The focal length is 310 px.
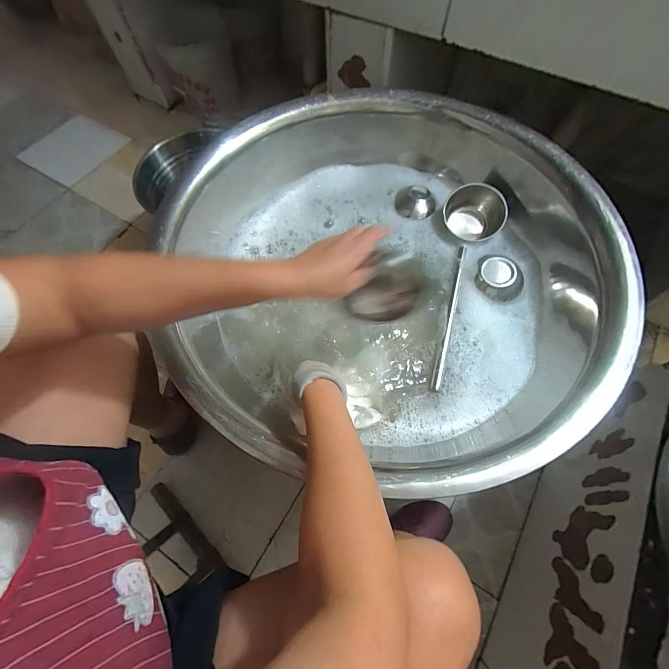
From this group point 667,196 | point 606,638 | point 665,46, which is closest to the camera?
point 606,638

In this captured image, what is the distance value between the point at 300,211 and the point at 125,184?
2.553ft

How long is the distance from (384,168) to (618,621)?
0.84 meters

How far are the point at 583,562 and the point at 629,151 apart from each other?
41.91 inches

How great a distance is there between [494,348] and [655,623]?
385 millimetres

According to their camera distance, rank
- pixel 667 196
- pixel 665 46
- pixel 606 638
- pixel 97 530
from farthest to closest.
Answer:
1. pixel 667 196
2. pixel 665 46
3. pixel 606 638
4. pixel 97 530

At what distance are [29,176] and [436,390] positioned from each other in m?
1.39

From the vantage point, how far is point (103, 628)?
180mm

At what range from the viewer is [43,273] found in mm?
262

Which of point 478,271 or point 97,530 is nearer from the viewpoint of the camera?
point 97,530

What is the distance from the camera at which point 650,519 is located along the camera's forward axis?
1.423ft

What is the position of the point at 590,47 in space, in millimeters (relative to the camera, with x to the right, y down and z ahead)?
(425, -476, 522)

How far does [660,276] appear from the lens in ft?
3.40

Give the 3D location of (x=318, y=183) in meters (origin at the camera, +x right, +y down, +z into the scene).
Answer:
(-0.035, -0.339, 0.710)

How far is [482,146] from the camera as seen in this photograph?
0.69 metres

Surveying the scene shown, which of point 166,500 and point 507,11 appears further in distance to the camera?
point 166,500

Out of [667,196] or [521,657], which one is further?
[667,196]

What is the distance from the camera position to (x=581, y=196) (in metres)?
0.54

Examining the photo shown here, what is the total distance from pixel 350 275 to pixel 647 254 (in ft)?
4.06

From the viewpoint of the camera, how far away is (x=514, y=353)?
1.787 feet

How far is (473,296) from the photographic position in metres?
0.60

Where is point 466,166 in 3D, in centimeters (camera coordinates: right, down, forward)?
(31.7, -40.2, 75.4)

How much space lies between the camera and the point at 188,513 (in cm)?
66.6
